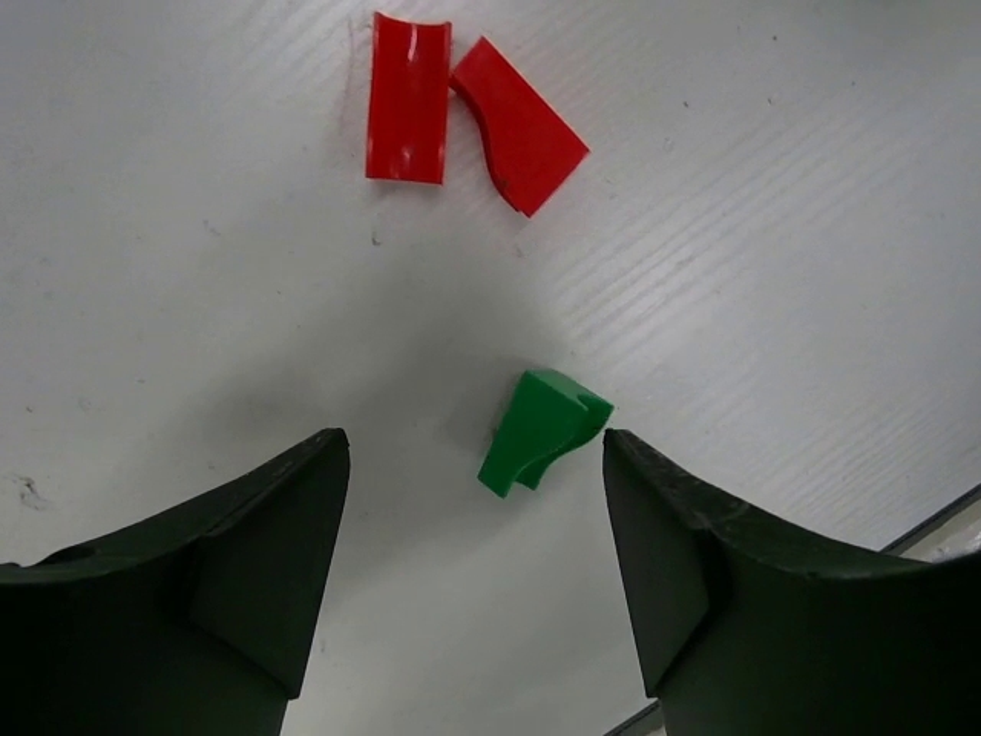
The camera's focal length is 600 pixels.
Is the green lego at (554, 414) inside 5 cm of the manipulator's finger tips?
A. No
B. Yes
B.
